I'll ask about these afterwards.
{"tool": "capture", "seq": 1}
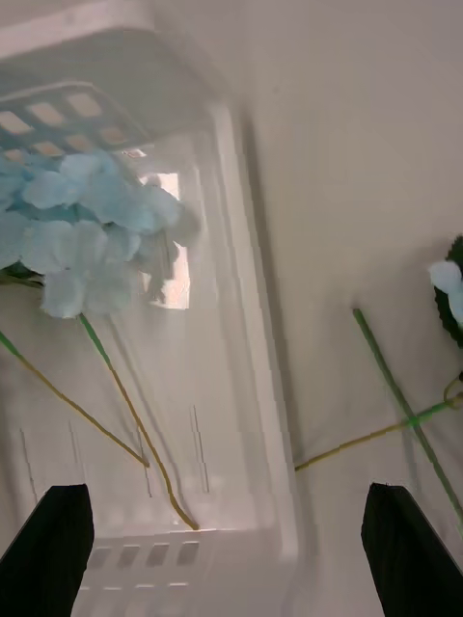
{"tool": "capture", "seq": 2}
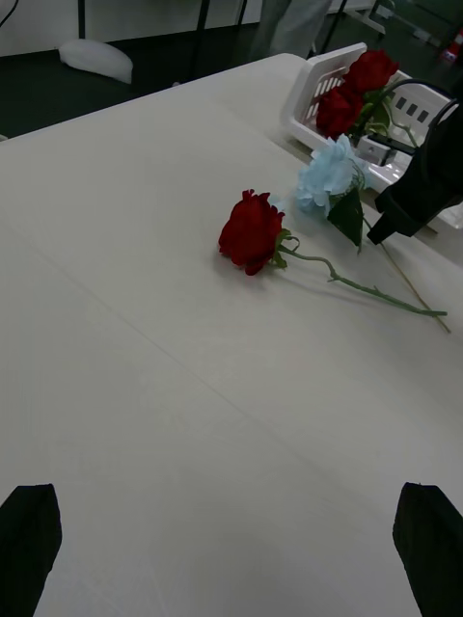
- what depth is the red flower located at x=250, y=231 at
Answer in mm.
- Approximately 407 mm.
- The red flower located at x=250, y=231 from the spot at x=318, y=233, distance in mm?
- Approximately 155 mm.
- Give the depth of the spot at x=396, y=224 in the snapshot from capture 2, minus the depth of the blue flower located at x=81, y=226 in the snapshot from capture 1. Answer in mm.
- 230 mm.
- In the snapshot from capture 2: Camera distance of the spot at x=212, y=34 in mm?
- Approximately 2868 mm.
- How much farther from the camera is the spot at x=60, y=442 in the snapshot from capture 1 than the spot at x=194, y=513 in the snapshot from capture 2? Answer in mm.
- 49 mm.
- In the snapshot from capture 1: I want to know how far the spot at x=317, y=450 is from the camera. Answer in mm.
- Approximately 304 mm.
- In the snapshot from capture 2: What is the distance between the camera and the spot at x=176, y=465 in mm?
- Approximately 293 mm.
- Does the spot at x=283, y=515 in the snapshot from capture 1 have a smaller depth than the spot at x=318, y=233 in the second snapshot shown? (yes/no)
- Yes.
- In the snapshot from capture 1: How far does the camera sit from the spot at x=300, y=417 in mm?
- Approximately 304 mm.
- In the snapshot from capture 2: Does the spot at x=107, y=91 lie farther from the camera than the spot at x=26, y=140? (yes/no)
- Yes.
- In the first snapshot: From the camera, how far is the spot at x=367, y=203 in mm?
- Approximately 283 mm.
